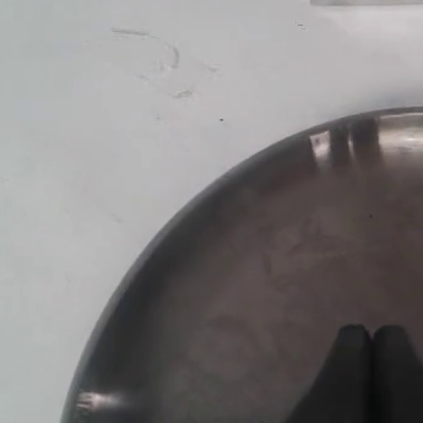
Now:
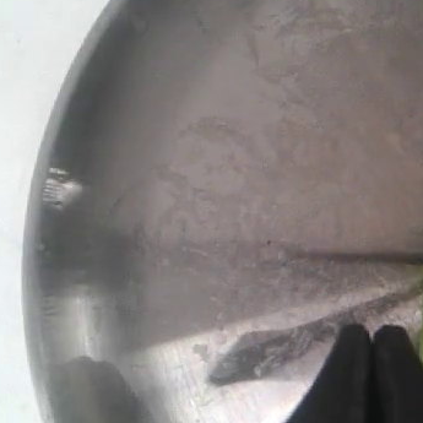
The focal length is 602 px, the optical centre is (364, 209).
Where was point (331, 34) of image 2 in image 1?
[328, 256]
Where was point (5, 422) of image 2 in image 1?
out of view
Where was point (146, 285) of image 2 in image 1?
out of view
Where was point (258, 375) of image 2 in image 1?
out of view
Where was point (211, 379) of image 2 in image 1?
out of view
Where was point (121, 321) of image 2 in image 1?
out of view
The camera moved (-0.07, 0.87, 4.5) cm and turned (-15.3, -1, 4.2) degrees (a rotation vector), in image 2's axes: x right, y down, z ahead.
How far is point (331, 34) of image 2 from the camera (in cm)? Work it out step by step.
Match in image 1: (328, 256)
Lens distortion: small
Corrected for the turn = (328, 256) rotated by (15.3, 1, -4.2) degrees = (336, 96)
Disparity in y = 96 - 34 = 62 px
Pixels from centre = 96 - 209 = -113 px
Depth = (focal length * move down - pixels from centre * move ahead) / disparity = (602 * 0.87 - (-113) * 4.5) / 62 = (523.74 - (-508.5)) / 62 = 1032.24 / 62 = 16.6 cm
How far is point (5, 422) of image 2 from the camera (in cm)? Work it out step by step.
Match in image 1: out of view, so can't triangulate
Depth by eye ~ 16.0 cm
